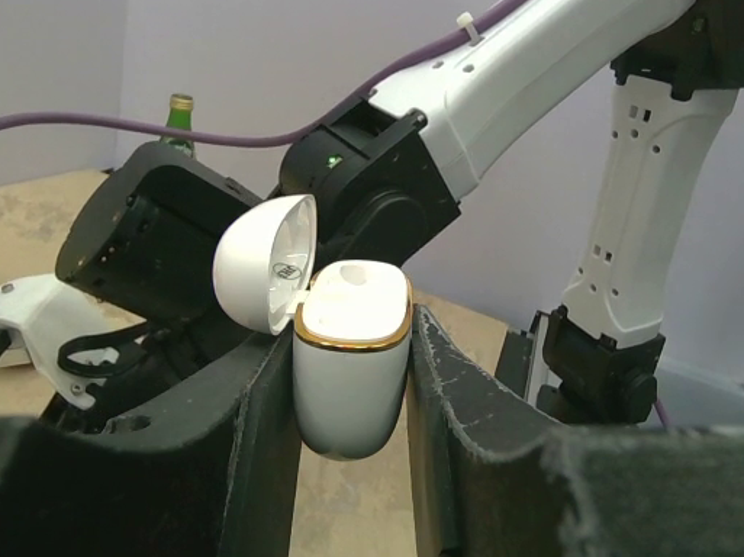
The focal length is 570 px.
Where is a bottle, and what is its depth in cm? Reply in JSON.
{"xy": [180, 102], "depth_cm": 67.9}
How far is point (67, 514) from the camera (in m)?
0.039
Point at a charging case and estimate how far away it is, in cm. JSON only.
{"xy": [351, 312], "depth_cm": 11.2}
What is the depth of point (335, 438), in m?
0.105
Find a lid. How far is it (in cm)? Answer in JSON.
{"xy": [264, 257], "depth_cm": 11.4}
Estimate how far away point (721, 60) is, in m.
0.322
